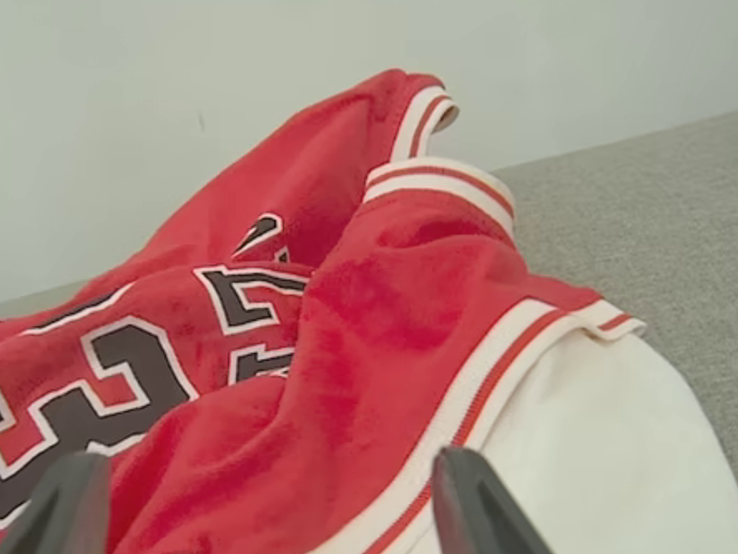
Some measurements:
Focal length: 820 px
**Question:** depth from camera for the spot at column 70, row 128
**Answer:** 61 centimeters.

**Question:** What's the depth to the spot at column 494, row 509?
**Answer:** 10 centimeters.

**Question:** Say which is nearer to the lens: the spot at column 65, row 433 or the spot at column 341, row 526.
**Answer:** The spot at column 341, row 526.

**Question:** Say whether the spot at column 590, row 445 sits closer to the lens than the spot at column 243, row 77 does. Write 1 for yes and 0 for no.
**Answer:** 1

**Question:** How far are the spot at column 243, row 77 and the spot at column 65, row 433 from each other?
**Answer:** 41 centimeters.

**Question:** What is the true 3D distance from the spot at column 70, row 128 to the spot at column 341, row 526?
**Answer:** 50 centimeters.

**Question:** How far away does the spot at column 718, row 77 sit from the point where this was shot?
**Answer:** 59 centimeters.

